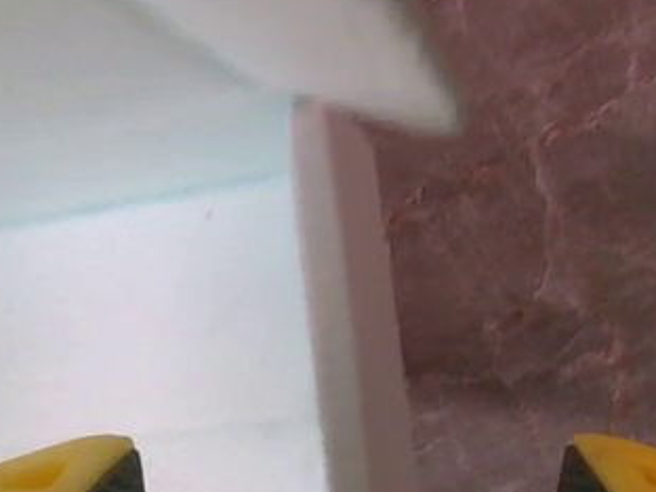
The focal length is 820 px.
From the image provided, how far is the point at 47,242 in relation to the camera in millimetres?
178

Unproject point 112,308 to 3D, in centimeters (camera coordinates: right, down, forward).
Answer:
(-4.4, 1.2, 17.2)

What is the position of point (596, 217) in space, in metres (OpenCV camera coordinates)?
(0.071, -0.008, 0.216)

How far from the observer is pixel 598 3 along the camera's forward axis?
22.5cm

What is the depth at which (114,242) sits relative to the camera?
17.2 cm

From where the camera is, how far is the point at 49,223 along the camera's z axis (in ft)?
0.580

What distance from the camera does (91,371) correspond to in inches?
6.85

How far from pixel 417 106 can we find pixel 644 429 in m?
0.138

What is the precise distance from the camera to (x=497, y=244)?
23.2 centimetres

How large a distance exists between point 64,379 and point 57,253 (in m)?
0.026

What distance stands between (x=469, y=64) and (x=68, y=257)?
136 millimetres

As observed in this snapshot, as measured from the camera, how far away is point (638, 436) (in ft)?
0.659

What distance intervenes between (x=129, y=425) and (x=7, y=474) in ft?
0.294

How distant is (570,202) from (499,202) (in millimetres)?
22

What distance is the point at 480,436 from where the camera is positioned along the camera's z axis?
0.743 feet

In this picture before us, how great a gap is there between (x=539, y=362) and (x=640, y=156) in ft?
0.197

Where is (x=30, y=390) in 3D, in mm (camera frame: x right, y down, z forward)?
(-63, 30, 179)

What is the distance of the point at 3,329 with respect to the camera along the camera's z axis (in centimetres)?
18.1
